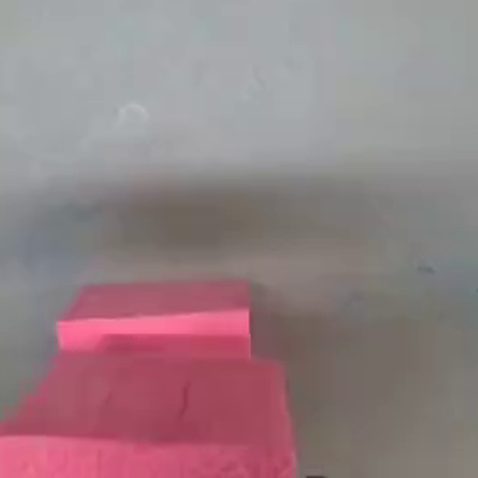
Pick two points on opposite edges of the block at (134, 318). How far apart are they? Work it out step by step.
True size ~ 6.1 cm
Opposite edges: (62, 318), (249, 318)
Apparent size = 249 - 62 = 187 px
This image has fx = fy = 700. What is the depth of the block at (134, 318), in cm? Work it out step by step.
Depth = focal length * true size / apparent size = 700 * 6.1 / 187 = 22.8 cm
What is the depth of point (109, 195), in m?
0.272
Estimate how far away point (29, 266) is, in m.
0.277
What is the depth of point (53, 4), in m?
0.258
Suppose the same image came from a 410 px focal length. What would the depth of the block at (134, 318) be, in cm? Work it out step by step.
Depth = focal length * true size / apparent size = 410 * 6.1 / 187 = 13.4 cm
